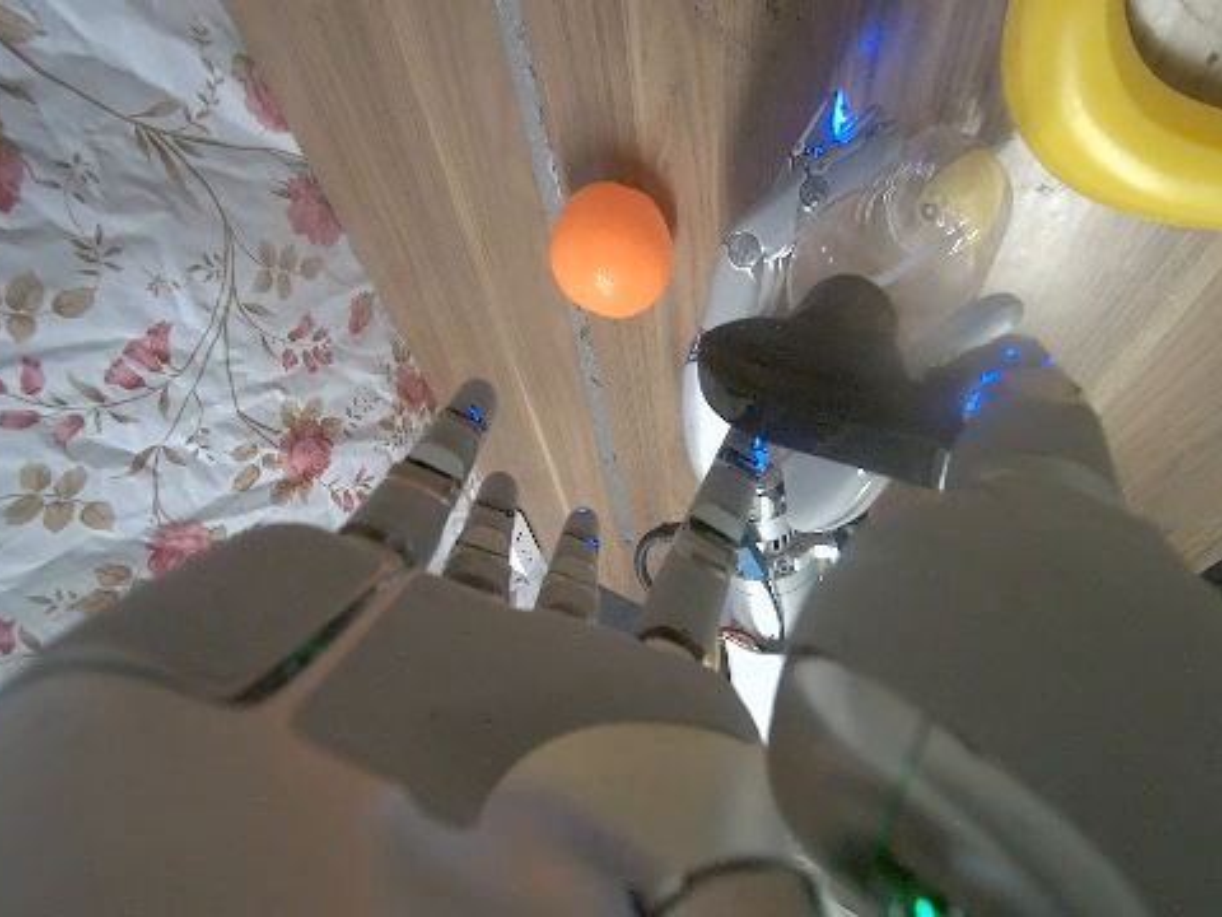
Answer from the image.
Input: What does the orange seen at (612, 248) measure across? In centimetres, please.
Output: 7.3 centimetres.
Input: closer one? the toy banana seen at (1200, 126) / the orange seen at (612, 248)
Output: The toy banana.
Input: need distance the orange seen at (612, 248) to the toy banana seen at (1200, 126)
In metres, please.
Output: 0.245 metres.
